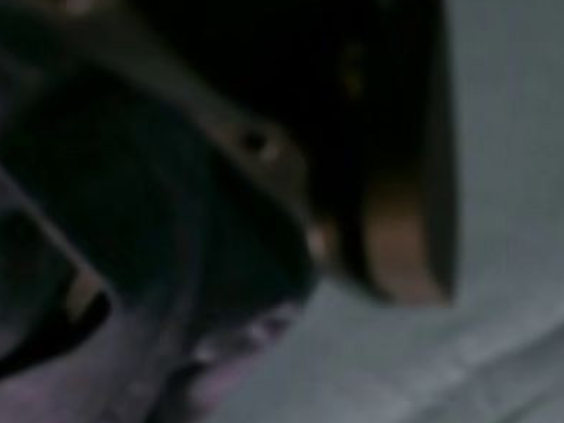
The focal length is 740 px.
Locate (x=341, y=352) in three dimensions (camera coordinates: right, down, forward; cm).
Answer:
(1.5, 4.1, 22.4)

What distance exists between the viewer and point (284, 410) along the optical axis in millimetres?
240

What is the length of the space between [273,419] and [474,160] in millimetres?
105

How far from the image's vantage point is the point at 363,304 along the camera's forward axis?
216 mm

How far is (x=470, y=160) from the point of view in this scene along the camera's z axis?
187 mm

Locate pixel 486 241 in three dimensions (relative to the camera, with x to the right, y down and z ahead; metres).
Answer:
(0.049, 0.009, 0.189)

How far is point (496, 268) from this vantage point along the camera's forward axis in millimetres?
189

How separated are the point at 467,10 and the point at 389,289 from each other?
0.358ft

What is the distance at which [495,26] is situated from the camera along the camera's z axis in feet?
0.575

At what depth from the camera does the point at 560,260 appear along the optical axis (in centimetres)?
17.7

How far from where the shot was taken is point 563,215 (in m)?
0.174

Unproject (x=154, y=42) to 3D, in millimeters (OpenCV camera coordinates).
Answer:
(-10, -14, 70)

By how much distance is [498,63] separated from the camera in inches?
6.96

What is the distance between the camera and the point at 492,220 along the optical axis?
0.187m
